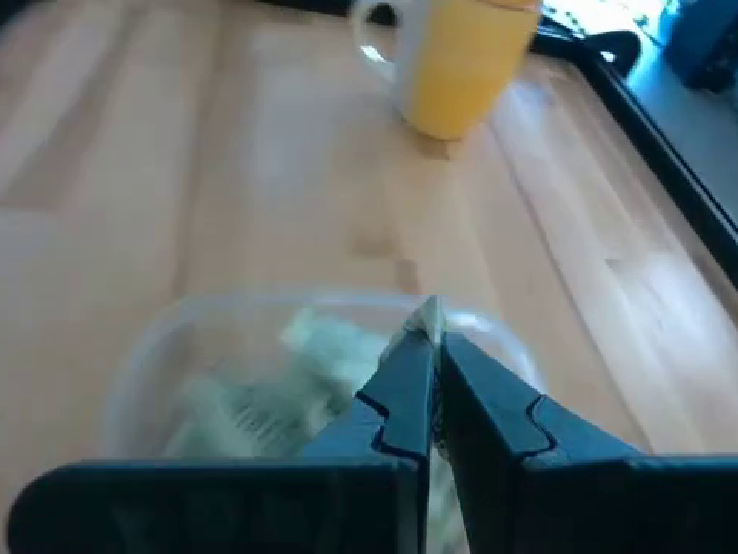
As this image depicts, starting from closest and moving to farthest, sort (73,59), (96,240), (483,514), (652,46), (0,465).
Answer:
1. (483,514)
2. (0,465)
3. (96,240)
4. (73,59)
5. (652,46)

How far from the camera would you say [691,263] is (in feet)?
1.087

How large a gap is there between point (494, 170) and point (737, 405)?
0.206 metres

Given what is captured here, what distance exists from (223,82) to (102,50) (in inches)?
3.28

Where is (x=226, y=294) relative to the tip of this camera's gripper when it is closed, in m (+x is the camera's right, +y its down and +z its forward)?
(-0.083, -0.010, 0.131)

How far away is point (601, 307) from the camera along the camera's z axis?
28.5 cm

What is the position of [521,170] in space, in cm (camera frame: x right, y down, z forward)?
(11.3, -7.8, 36.2)

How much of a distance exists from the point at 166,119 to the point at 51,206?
3.70 inches

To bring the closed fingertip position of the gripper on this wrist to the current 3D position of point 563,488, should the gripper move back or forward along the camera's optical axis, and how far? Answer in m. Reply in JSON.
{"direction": "back", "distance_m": 0.059}

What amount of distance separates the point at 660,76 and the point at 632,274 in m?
3.229

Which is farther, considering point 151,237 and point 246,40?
point 246,40

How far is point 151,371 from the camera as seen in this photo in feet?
0.682

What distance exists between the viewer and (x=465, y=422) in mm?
84

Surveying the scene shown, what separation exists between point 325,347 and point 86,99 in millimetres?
249

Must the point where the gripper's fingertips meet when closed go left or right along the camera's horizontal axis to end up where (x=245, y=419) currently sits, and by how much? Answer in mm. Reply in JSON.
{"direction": "left", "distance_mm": 55}

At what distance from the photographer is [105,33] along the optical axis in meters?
0.365

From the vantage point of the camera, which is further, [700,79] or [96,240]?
[700,79]

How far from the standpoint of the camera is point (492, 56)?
0.309 m

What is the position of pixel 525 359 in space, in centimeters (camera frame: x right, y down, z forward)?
(6.2, 3.2, 19.5)

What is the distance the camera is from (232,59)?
0.379m

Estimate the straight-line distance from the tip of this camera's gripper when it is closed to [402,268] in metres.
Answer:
0.166

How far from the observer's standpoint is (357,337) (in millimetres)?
174

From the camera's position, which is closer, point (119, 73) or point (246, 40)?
point (119, 73)

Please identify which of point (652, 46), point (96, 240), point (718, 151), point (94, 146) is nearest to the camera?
point (96, 240)

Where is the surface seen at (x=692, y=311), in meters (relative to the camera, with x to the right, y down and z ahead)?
(0.202, 0.022, 0.299)

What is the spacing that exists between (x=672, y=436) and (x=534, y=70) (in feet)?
1.251

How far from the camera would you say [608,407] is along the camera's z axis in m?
0.240
